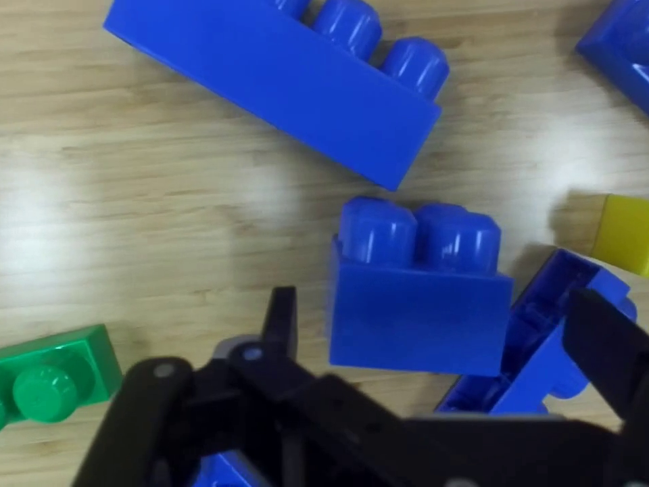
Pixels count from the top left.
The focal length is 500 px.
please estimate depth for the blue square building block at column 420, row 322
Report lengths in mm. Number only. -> 171
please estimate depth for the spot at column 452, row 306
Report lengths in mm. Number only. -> 170
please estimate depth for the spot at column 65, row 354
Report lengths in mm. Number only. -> 216
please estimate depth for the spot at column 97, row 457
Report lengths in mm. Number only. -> 85
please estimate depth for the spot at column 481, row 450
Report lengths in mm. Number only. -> 86
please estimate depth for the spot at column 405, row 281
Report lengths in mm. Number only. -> 167
